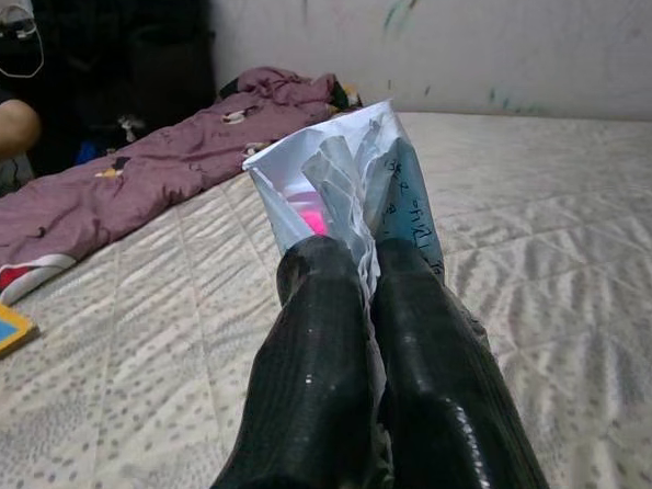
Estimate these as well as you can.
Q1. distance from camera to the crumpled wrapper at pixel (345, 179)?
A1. 108 millimeters.

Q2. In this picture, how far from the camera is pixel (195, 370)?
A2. 446 millimeters.

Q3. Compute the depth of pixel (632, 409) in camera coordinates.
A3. 375 millimeters.

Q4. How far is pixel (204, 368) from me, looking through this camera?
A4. 446 millimeters.

